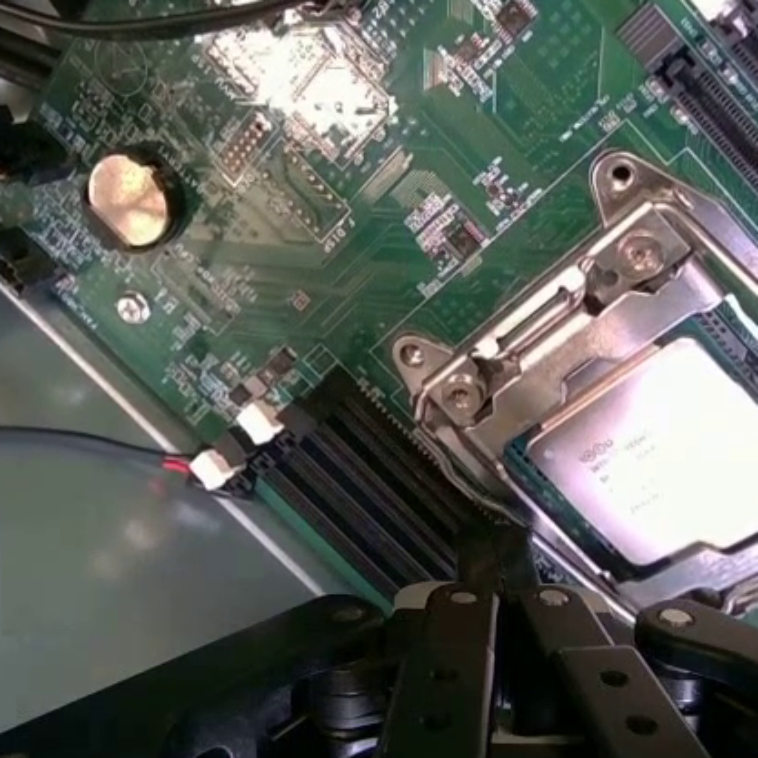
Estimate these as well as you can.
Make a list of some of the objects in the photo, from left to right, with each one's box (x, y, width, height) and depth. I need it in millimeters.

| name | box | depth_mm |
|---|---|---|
| silver screw | [116, 291, 35, 34] | 171 |
| silver screw | [400, 344, 25, 23] | 157 |
| silver screw | [618, 233, 45, 43] | 128 |
| silver screw | [658, 609, 36, 20] | 103 |

